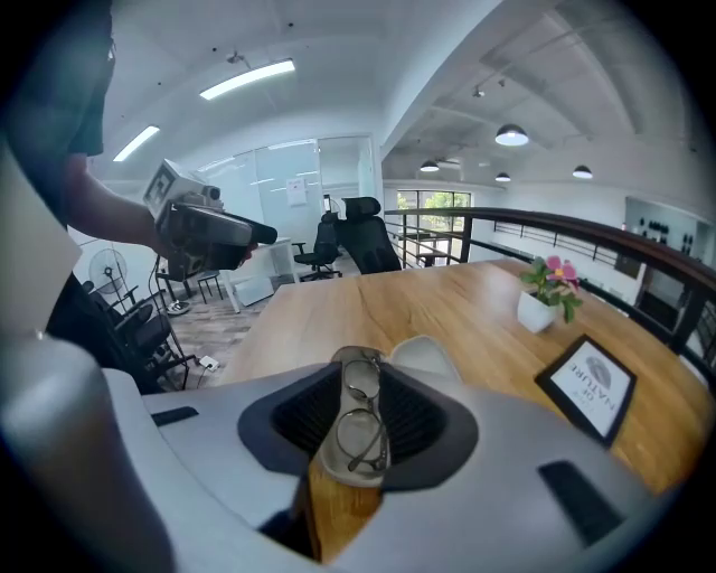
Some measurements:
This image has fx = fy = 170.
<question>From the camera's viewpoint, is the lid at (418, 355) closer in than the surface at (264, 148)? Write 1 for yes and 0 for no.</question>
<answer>1</answer>
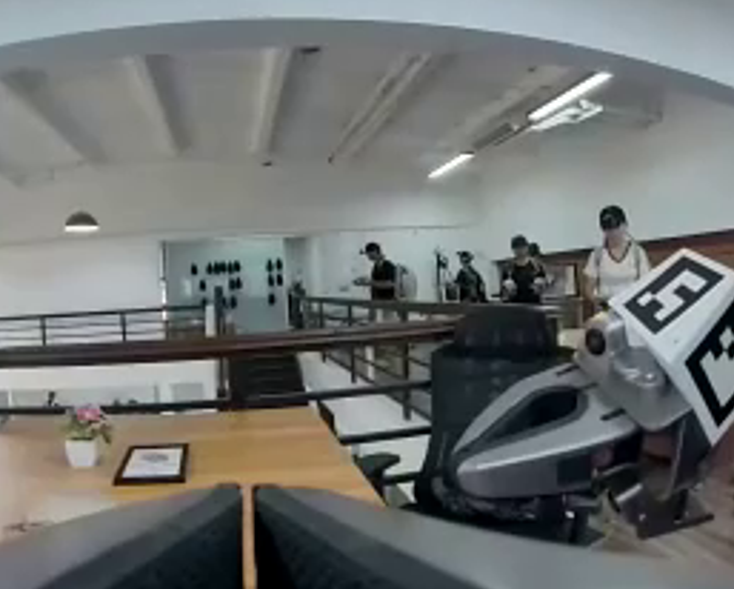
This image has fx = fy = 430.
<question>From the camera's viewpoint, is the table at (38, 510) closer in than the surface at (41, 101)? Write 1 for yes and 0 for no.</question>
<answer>1</answer>
